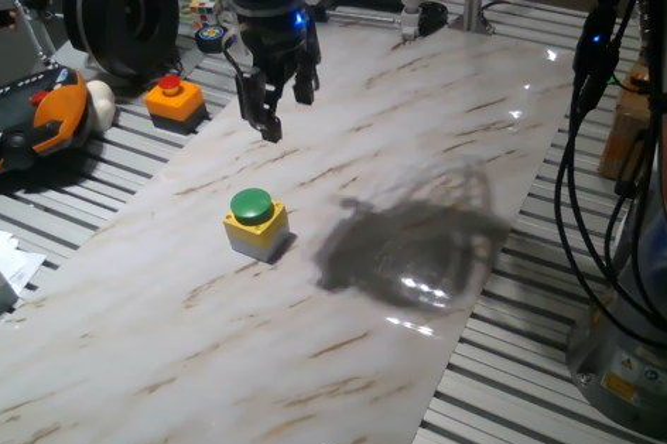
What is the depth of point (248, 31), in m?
0.725
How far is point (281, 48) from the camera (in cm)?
73.1
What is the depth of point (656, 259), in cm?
68.7
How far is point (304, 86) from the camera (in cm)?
85.0
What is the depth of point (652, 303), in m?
0.682
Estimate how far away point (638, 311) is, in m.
0.696
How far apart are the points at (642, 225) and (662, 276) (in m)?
0.064
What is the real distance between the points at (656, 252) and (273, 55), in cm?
47.5
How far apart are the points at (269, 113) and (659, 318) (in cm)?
49.4
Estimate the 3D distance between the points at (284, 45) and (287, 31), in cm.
1.7
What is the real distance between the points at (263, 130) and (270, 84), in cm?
5.8
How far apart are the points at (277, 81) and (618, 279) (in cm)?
45.1
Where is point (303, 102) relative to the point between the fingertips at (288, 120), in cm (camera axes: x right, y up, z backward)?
1.6, 3.0, -2.4
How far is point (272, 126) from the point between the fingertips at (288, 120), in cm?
5.5
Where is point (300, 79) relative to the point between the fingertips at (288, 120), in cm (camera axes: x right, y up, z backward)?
1.5, 5.3, 0.0
